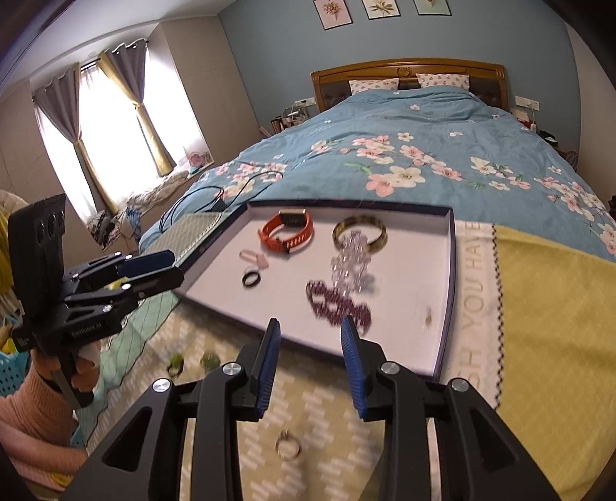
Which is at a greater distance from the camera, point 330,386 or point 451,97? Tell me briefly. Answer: Between point 330,386 and point 451,97, the object deeper in the scene is point 451,97.
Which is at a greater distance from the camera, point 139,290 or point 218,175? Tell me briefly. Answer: Between point 139,290 and point 218,175, the object deeper in the scene is point 218,175.
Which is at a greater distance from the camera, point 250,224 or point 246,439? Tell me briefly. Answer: Between point 250,224 and point 246,439, the object deeper in the scene is point 250,224.
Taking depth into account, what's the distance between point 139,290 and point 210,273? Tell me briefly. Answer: Measured point to point, point 139,290 and point 210,273 are 15.6 centimetres apart.
